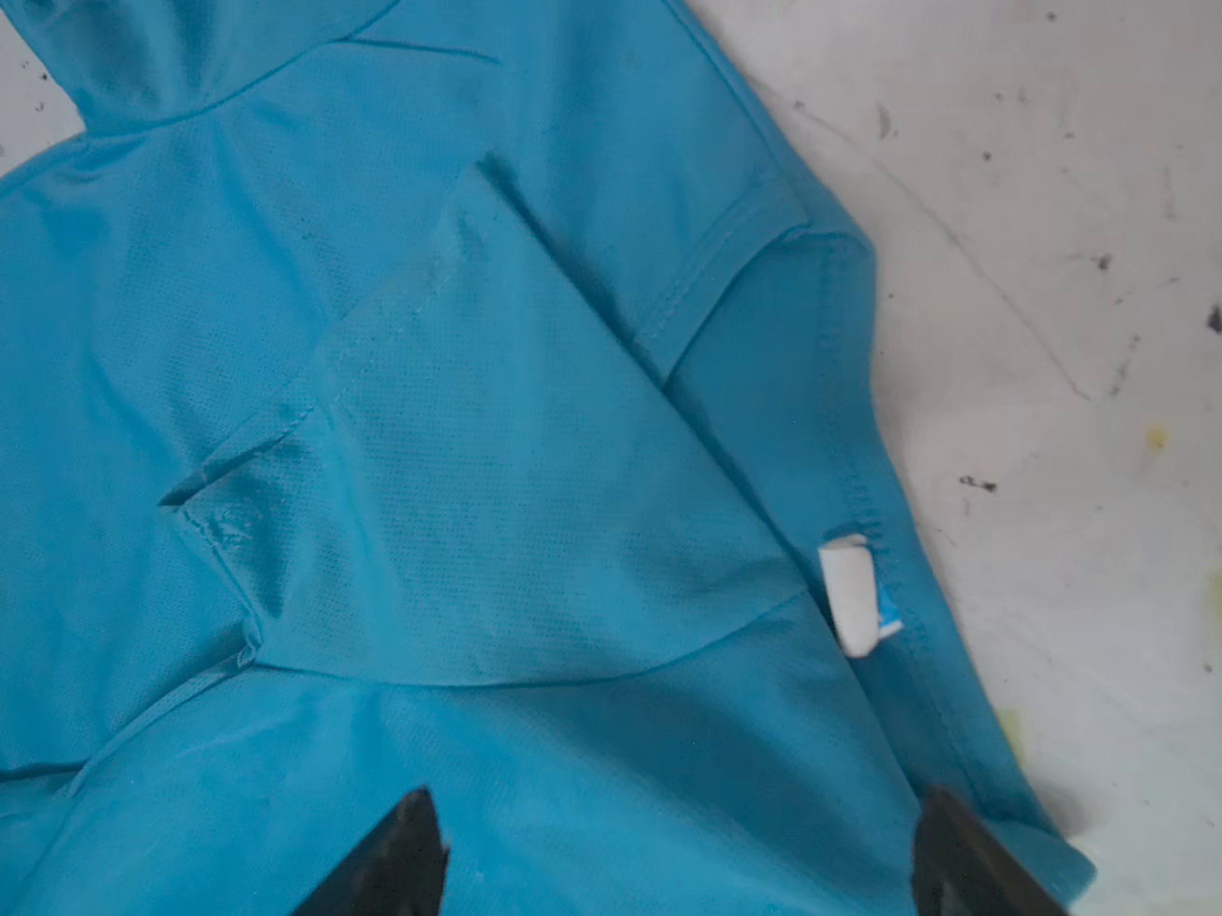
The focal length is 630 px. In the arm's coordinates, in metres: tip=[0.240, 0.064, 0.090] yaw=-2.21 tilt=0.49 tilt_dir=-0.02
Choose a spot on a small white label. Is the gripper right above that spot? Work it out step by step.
Small white label: at (853, 594)
Spot straight below the gripper: (747, 659)
Gap right in the picture: about 0.026 m
Gap up in the picture: about 0.015 m
Picture right, in the arm's axes = (cos(yaw), sin(yaw)) = (cos(-2.21), sin(-2.21)) = (-0.597, -0.803)
Picture up, in the arm's axes = (-sin(yaw), cos(yaw)) = (0.803, -0.597)
Move = gap right * picture right + gap up * picture up = 0.026 * (-0.597, -0.803) + 0.015 * (0.803, -0.597) = (-0.003, -0.030) m
New position = tip + move = (0.240, 0.064) + (-0.003, -0.030) = (0.237, 0.034) m
Distance to move = sqrt((-0.003)^2 + (-0.030)^2) = 0.030 m
Lined up (within 0.02 m)? 0.030 >= 0.02, so no
